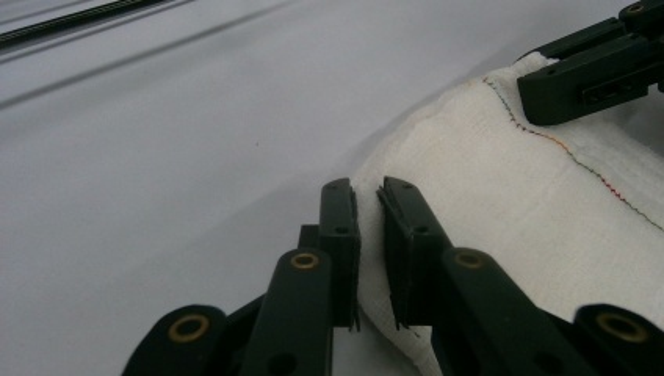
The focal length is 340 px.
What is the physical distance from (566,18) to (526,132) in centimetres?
13.7

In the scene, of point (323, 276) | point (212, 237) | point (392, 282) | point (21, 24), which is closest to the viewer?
point (323, 276)

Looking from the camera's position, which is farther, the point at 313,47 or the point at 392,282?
the point at 313,47

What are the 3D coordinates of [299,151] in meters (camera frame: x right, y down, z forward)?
(-0.012, -0.014, 0.129)

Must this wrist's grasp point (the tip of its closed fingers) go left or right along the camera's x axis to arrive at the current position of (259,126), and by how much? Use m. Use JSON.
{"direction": "left", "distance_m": 0.038}

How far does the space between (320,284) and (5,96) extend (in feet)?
0.436

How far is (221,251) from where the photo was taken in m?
0.107

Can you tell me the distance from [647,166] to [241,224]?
0.150 metres

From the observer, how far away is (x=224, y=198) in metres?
0.115

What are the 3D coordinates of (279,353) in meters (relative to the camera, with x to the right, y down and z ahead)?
(-0.008, 0.023, 0.048)

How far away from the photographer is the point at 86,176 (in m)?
0.109

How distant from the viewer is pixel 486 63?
0.566ft

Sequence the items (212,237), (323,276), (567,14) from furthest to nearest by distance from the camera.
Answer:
(567,14) > (212,237) > (323,276)

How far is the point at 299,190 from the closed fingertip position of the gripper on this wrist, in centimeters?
2.3

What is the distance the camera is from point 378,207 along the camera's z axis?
97 millimetres

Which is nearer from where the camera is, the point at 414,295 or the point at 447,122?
the point at 414,295

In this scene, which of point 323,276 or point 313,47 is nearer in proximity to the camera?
point 323,276

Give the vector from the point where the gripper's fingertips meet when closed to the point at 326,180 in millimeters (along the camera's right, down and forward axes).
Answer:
(-12, -10, 11)

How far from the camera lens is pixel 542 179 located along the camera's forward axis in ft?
0.361

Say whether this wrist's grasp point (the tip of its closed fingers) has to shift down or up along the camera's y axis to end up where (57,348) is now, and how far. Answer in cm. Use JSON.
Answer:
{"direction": "down", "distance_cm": 3.4}

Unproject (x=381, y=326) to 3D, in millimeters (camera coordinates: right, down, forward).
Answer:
(12, 35, 86)

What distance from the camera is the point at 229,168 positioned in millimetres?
120

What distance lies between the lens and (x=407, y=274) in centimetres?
7.3

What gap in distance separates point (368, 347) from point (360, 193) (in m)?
0.042

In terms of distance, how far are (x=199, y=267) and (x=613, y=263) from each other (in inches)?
4.82

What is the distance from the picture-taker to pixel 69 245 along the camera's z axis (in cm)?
9.9

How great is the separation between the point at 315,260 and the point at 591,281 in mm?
83
